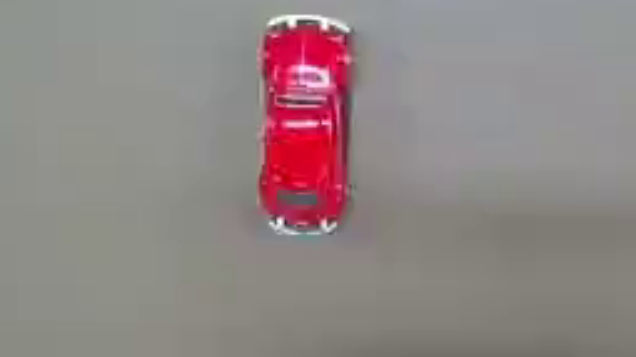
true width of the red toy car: 0.041 m
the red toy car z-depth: 0.509 m
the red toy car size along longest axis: 0.115 m
